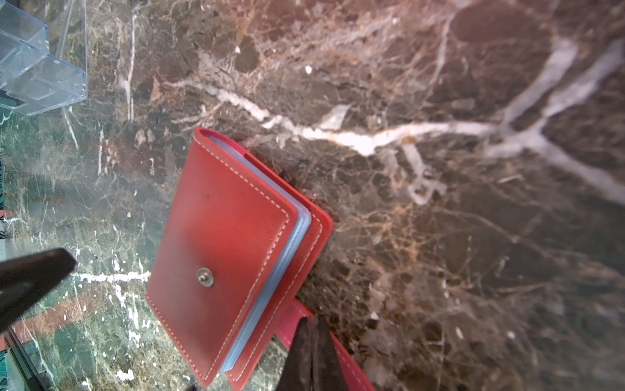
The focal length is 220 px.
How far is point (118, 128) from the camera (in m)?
0.180
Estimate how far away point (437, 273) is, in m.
0.075
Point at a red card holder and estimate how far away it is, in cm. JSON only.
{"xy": [231, 223], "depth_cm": 9.5}
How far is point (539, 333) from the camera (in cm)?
6.4
